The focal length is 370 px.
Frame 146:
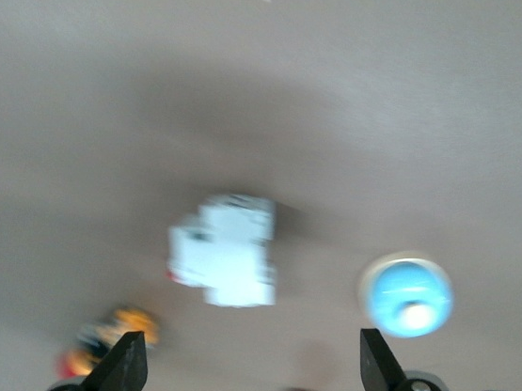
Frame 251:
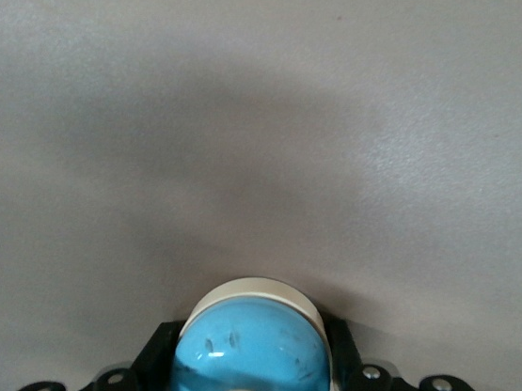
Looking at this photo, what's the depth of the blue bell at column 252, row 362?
12 cm.
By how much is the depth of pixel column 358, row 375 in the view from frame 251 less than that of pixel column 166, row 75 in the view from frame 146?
16 cm.
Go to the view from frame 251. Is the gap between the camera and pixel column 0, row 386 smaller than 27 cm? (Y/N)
Y.
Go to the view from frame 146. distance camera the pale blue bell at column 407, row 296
26 cm.
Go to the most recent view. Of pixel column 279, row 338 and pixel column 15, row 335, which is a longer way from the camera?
Pixel column 15, row 335.
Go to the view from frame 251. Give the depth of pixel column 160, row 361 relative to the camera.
13 cm.
